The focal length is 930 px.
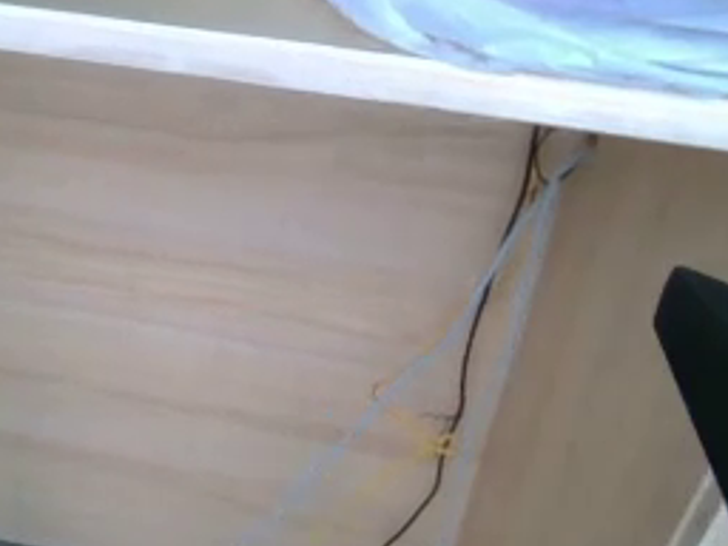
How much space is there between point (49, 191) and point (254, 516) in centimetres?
45.3

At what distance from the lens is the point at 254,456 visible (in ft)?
3.288

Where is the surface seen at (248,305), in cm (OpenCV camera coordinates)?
(-11.7, 3.3, 89.4)

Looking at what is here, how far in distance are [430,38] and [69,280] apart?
0.651 metres

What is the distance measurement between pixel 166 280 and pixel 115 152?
140 millimetres

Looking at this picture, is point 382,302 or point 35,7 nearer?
point 35,7

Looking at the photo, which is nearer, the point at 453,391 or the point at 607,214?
the point at 607,214

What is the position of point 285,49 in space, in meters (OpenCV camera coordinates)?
(-0.030, -0.079, 0.332)

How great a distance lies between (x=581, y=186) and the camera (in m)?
0.719

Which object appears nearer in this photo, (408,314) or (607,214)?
(607,214)

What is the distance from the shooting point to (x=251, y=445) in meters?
0.992

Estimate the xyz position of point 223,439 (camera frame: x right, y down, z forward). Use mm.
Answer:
(-159, 185, 993)

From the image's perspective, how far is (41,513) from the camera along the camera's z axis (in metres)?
1.087

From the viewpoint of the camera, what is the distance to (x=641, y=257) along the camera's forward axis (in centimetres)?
58.9

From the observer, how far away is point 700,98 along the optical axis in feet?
1.087

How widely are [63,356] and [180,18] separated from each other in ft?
2.243

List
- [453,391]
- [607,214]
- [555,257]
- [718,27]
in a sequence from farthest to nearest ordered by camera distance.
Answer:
1. [453,391]
2. [555,257]
3. [607,214]
4. [718,27]

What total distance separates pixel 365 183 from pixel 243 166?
109mm

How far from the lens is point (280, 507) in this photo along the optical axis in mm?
1039

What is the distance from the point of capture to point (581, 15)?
31.6 centimetres

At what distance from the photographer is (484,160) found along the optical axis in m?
0.791

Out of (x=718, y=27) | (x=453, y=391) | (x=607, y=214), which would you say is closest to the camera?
(x=718, y=27)

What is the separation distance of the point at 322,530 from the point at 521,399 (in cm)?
34.8
